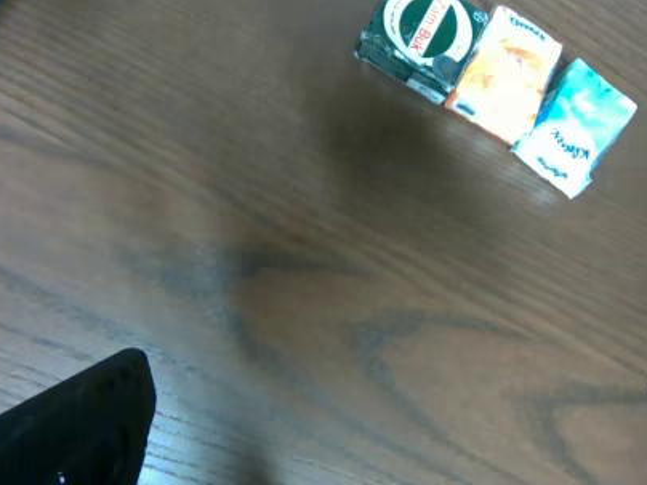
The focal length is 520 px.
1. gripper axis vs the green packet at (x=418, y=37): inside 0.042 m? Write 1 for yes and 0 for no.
1
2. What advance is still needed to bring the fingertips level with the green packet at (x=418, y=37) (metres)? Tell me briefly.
Still 0.244 m.
